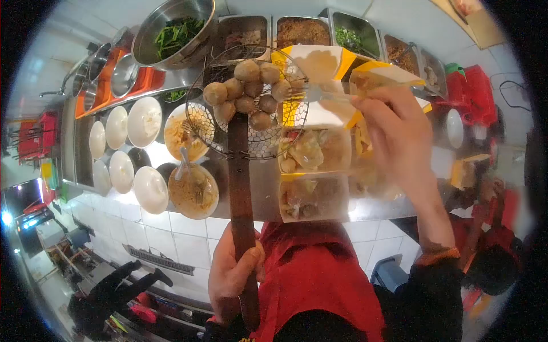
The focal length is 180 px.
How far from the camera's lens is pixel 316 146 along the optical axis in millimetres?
431

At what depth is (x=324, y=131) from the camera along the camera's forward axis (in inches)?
16.80

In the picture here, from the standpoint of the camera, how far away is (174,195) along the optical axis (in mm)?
455

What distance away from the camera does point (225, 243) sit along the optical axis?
0.224m

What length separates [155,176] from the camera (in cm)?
49.8

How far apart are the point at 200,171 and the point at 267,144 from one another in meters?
0.251

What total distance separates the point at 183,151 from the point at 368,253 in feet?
6.028

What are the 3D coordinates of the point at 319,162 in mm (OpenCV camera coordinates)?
(124, -24, 433)

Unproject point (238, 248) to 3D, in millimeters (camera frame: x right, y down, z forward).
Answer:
(-45, 108, 229)

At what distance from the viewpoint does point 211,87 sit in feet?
0.683

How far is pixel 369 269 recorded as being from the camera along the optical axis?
1465 millimetres

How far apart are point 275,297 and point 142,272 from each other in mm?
2184

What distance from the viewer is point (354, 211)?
18.35 inches

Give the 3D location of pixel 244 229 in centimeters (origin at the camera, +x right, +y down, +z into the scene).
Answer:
(-3.7, 8.1, 23.7)

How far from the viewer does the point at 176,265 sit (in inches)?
61.57
